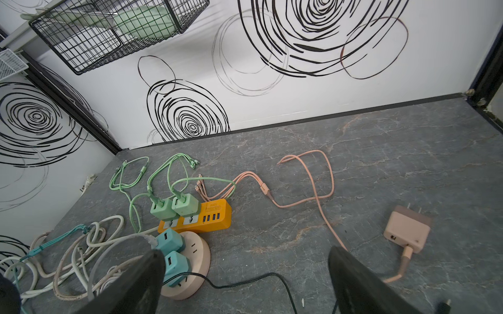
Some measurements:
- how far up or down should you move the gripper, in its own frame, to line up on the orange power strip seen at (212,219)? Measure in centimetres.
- Down: 17.6 cm
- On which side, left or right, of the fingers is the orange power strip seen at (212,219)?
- Left
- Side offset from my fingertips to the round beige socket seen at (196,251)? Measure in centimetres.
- Left: 8.7 cm
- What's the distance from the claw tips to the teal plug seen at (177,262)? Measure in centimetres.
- 23.1 cm
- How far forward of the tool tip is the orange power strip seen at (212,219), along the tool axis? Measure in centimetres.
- 19.8 cm
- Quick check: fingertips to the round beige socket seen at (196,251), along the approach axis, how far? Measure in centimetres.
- 15.1 cm
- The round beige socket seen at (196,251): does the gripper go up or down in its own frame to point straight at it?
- Down
